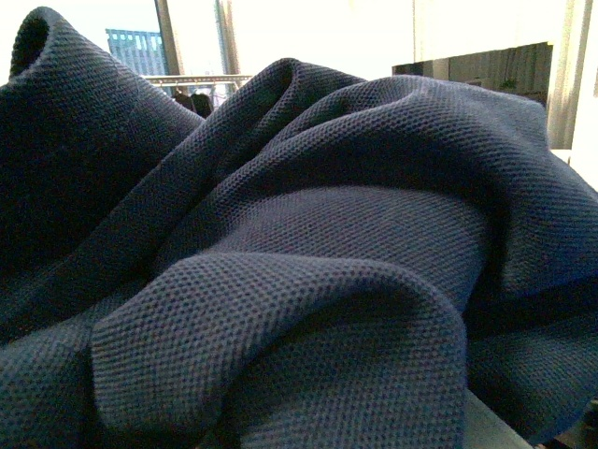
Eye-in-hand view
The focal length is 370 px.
Operator: What's the camera depth reading for point [152, 210] (inches)?
Robot: 2.8 in
Operator: Depth estimate for point [184, 180], please. Answer in inches.
Robot: 2.9 in
Operator: Depth estimate for point [560, 366], please. Answer in inches.
Robot: 3.1 in
